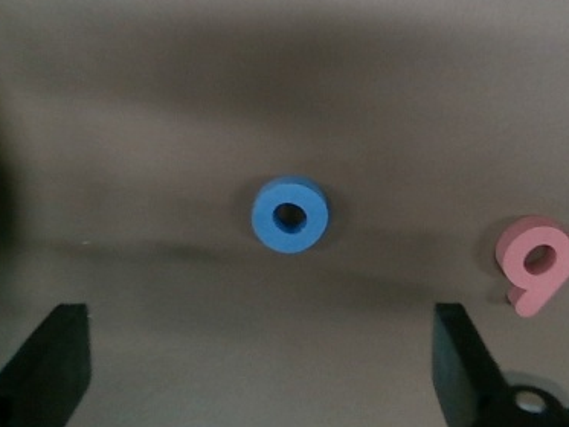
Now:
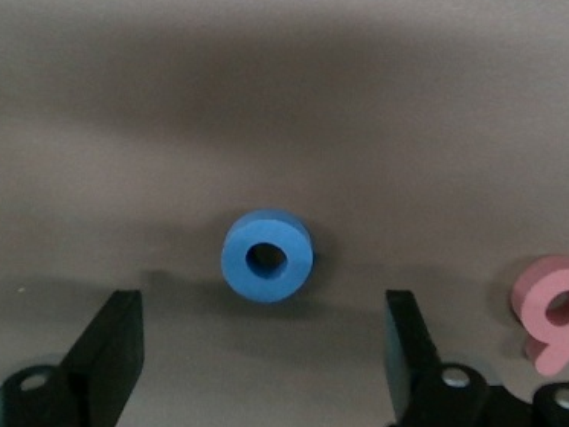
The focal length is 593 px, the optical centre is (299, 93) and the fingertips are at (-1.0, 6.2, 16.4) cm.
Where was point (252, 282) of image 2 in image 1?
[277, 235]
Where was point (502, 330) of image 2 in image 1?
[488, 279]
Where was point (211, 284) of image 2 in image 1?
[243, 236]
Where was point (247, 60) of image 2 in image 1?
[274, 51]
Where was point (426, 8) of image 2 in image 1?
[424, 7]
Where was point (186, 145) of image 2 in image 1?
[223, 122]
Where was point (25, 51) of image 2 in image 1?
[90, 43]
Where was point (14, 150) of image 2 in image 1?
[81, 125]
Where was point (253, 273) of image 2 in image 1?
[278, 228]
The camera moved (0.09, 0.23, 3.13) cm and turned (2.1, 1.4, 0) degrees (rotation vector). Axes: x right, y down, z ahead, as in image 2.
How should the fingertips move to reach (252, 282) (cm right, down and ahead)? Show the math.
Match in image 1: (277, 235)
Lens distortion: small
Without the rotation = (277, 235) rotated by (-2.1, -1.4, 0) degrees = (262, 258)
Shift in y = 258 − 282 = -24 px
Pixels from centre = 258 − 93 = 165 px
Depth = (focal length × move down − pixels from centre × move ahead) / shift = (593 × 0.23 − 165 × 3.13) / (-24) = (136.39 − 516.45) / (-24) = -380.06 / (-24) = 15.8 cm
Right of the camera = (x − centre x) × depth / focal length = (252 − 299) × 15.8 / 593 = -1.3 cm
Down from the camera = (y − centre y) × depth / focal length = (282 − 93) × 15.8 / 593 = 5.0 cm
Offset = (right, down, depth) − fingertips = (-1.3, 5.0, 15.8) − (-1.0, 6.2, 16.4) = (-0.3, -1.2, -0.6) cm
If I closed now, would that point be between the fingertips? maybe
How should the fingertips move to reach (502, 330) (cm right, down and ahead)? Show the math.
Match in image 1: (488, 279)
Lens distortion: small
Without the rotation = (488, 279) rotated by (-2.1, -1.4, 0) degrees = (474, 302)
Shift in x = 474 − 502 = -28 px
Pixels from centre = 474 − 299 = 175 px
Depth = (focal length × move right − pixels from centre × move ahead) / shift = (593 × 0.09 − 175 × 3.13) / (-28) = (53.37 − 547.75) / (-28) = -494.38 / (-28) = 17.7 cm
Right of the camera = (x − centre x) × depth / focal length = (502 − 299) × 17.7 / 593 = 6.1 cm
Down from the camera = (y − centre y) × depth / focal length = (330 − 93) × 17.7 / 593 = 7.1 cm
Offset = (right, down, depth) − fingertips = (6.1, 7.1, 17.7) − (-1.0, 6.2, 16.4) = (7.1, 0.9, 1.3) cm
If I closed now, would that point be between the fingertips? no
